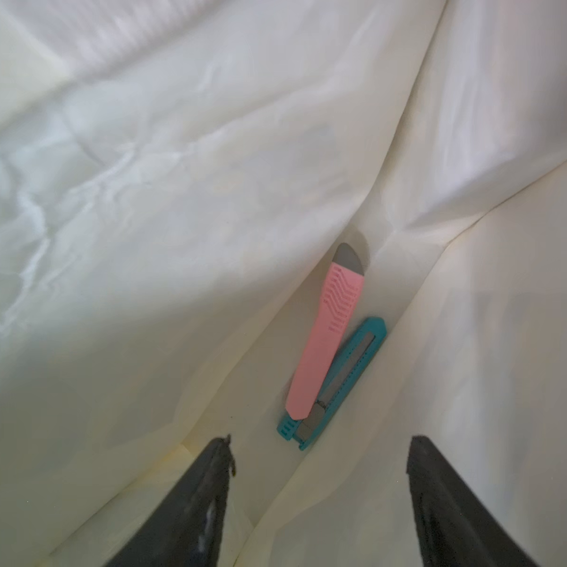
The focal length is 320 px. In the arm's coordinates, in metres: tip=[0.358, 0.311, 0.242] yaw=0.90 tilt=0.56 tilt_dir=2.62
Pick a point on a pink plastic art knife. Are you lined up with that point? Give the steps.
Pink plastic art knife: pixel (325, 339)
Where the gripper would land: (329, 356)
Error right in the image ≈ -0.005 m
Error up in the image ≈ 0.015 m
Image right, in the arm's axes = (cos(yaw), sin(yaw)) = (cos(0.90), sin(0.90)) = (0.622, 0.783)
Image up, in the arm's axes = (-sin(yaw), cos(yaw)) = (-0.783, 0.622)
Move = error right × image right + error up × image up = -0.005 × (0.622, 0.783) + 0.015 × (-0.783, 0.622) = (-0.015, 0.005) m
New position = tip + move = (0.358, 0.311) + (-0.015, 0.005) = (0.343, 0.316) m
Length of the move = √((-0.015)² + 0.005²) = 0.016 m
Lined up (within 0.02 m)? 0.016 < 0.02, so yes
